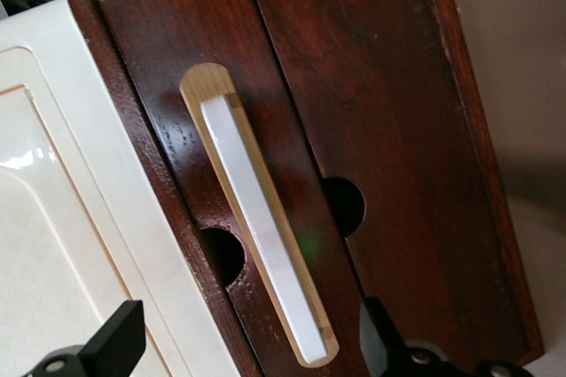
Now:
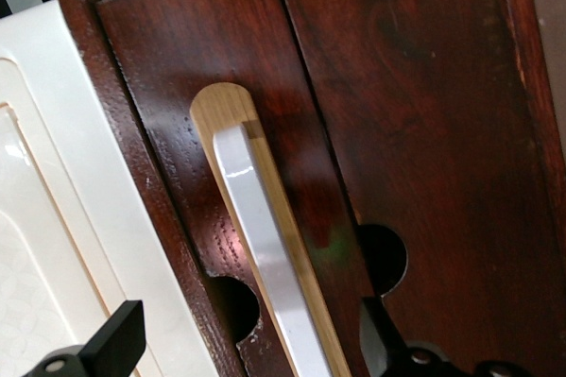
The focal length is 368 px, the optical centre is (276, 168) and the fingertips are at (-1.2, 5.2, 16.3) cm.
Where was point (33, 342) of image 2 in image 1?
[48, 295]
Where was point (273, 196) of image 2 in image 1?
[253, 155]
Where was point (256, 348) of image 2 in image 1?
[243, 290]
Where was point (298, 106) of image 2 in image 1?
[268, 81]
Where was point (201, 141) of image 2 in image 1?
[190, 111]
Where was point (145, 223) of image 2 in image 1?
[144, 183]
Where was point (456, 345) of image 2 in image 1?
[410, 277]
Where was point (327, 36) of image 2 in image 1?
[289, 23]
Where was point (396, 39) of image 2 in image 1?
[345, 24]
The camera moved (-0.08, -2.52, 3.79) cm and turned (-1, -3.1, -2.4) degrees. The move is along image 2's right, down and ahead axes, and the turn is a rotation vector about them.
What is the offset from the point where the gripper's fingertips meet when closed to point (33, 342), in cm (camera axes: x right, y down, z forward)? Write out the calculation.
In image 1: (48, 295)
Lens distortion: small
With the camera's turn undone = (48, 295) rotated by (1, 3.1, 2.4) degrees = (71, 275)
Shift in y = 275 - 342 = -67 px
Pixels from centre = 275 - 168 = 107 px
Depth = (focal length * move down - pixels from centre * move ahead) / shift = (368 * (-2.52) - 107 * 3.79) / (-67) = (-927.36 - 405.53) / (-67) = -1332.89 / (-67) = 19.9 cm
Right of the camera ~ -13.3 cm
Down from the camera ~ 9.5 cm
From the fingertips = (right, down, depth) - fingertips = (-13.3, 9.5, 19.9) - (-1.2, 5.2, 16.3) = (-12.1, 4.3, 3.6) cm
Between the fingers? no
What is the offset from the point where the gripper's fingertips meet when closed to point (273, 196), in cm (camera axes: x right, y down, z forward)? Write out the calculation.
In image 1: (253, 155)
Lens distortion: small
With the camera's turn undone = (253, 155) rotated by (1, 3.1, 2.4) degrees = (274, 148)
Shift in y = 148 - 196 = -48 px
Pixels from centre = 148 - 168 = -20 px
Depth = (focal length * move down - pixels from centre * move ahead) / shift = (368 * (-2.52) - (-20) * 3.79) / (-48) = (-927.36 - (-75.8)) / (-48) = -851.56 / (-48) = 17.7 cm
Right of the camera = (x - centre x) * depth / focal length = (273 - 276) * 17.7 / 368 = -0.1 cm
Down from the camera = (y - centre y) * depth / focal length = (196 - 168) * 17.7 / 368 = 1.3 cm
From the fingertips = (right, down, depth) - fingertips = (-0.1, 1.3, 17.7) - (-1.2, 5.2, 16.3) = (1.1, -3.9, 1.4) cm
Between the fingers? no
